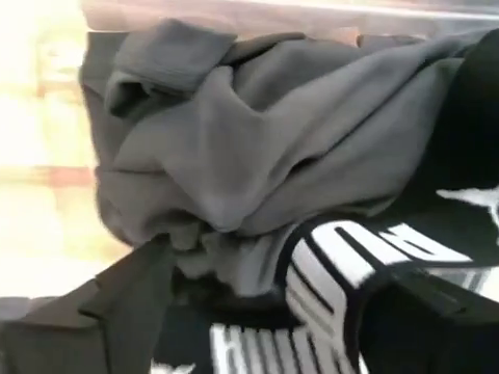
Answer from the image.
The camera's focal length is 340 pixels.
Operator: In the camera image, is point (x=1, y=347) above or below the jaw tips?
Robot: Below
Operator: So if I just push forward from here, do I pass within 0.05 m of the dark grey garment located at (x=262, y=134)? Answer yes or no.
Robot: Yes
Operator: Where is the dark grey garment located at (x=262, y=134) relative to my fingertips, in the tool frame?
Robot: Right: 0.005 m / up: 0.027 m / forward: 0.043 m
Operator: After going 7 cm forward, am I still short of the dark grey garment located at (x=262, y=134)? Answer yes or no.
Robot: No
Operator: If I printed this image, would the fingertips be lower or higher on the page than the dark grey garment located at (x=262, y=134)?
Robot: Lower
